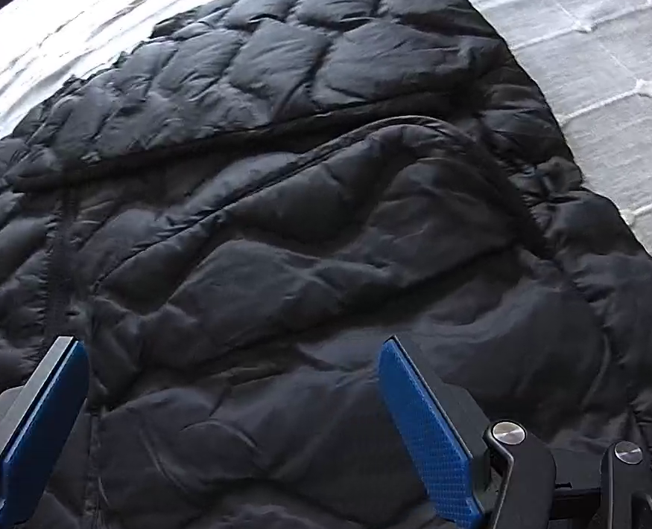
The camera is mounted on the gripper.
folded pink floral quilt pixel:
Not in view
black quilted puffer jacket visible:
Yes
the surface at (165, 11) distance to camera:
51cm
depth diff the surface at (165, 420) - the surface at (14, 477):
11cm
